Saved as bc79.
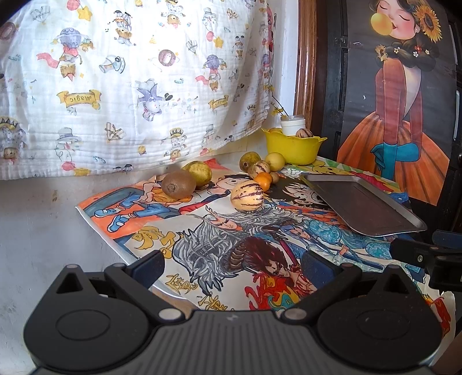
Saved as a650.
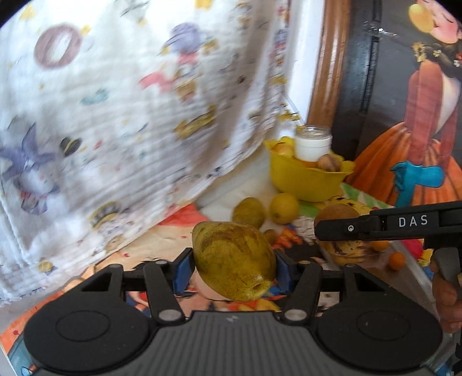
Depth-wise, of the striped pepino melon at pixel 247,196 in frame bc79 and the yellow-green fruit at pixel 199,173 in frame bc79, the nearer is the striped pepino melon.
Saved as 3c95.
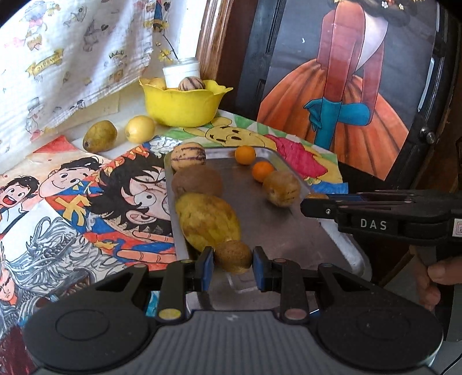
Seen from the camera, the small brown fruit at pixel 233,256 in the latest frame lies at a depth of 13.8 cm.
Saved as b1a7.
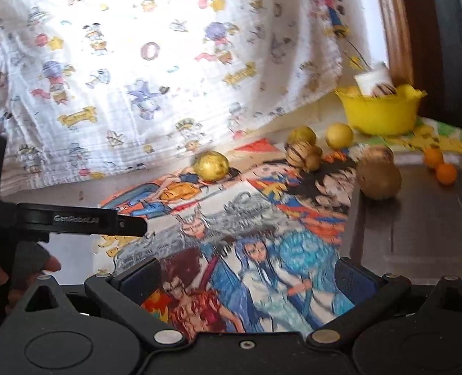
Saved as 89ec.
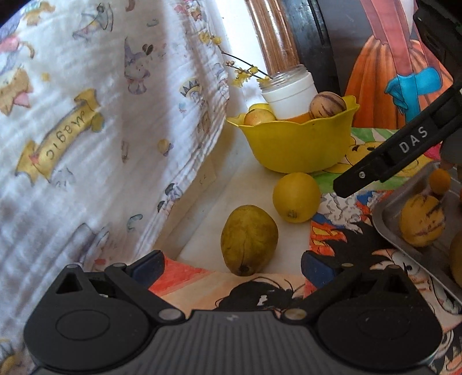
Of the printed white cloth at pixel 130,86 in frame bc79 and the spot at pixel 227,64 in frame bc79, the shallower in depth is the printed white cloth at pixel 130,86 in frame bc79.
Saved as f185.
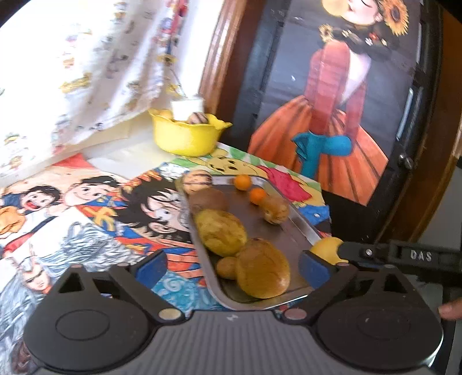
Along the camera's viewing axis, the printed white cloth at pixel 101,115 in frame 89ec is 11.3 cm out.
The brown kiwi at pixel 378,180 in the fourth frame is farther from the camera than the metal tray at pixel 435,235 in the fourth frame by 7.2 cm.
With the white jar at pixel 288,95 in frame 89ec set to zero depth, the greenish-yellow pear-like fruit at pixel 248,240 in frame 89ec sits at -8.5 cm.
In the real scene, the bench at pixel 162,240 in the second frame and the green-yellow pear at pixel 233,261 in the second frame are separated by 20.9 cm, point to point.
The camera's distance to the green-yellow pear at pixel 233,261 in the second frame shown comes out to 11.4 cm.
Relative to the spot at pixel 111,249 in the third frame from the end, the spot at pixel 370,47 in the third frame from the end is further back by 30.2 cm.
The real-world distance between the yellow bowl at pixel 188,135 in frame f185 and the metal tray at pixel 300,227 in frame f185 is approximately 31.5 cm.
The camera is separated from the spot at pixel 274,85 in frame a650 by 39.5 cm.
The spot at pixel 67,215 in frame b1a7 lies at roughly 16.6 cm from the camera.
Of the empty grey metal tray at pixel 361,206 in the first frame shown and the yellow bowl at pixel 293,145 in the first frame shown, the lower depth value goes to the empty grey metal tray.
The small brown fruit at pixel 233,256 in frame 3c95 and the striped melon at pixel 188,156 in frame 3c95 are 18.1 cm apart.
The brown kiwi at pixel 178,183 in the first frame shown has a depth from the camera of 33.9 cm.
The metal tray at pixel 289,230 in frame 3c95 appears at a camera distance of 24.9 cm.
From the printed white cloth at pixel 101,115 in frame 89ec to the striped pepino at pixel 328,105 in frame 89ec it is 24.4 cm.
